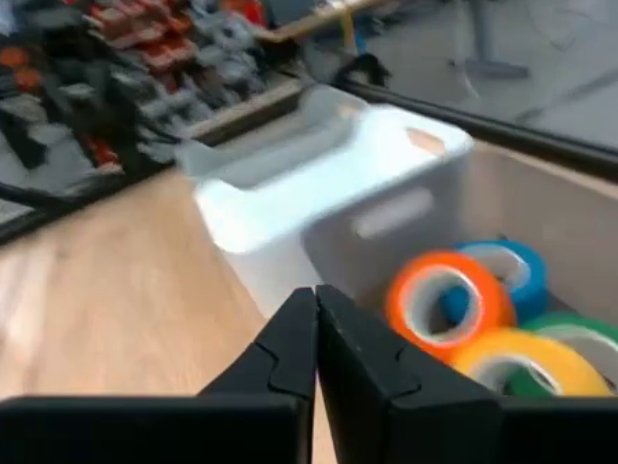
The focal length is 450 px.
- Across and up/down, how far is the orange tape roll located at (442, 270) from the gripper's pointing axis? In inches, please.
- right 3.5 in and down 2.2 in
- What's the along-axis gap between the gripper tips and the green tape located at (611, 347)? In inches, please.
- 2.9 in
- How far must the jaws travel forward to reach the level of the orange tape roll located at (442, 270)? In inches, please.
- 5.2 in
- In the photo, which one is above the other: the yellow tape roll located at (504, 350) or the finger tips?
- the finger tips
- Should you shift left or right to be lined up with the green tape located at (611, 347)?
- right
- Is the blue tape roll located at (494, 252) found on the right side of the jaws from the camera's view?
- yes
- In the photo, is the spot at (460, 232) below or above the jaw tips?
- above
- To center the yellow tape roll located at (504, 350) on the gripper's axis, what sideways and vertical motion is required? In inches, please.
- right 3.8 in and down 2.6 in
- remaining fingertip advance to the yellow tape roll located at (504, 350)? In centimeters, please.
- 7.0 cm
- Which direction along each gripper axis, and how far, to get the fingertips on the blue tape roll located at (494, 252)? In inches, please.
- right 5.3 in, down 2.3 in and forward 6.4 in
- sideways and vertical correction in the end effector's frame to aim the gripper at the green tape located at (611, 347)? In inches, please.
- right 5.8 in and down 2.7 in
